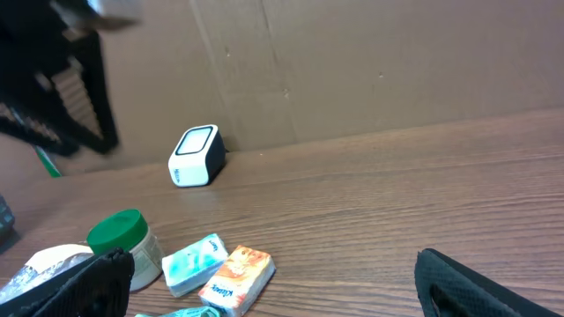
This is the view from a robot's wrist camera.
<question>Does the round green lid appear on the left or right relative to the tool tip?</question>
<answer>left</answer>
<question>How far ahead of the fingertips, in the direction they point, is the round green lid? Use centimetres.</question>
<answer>19.9 cm</answer>
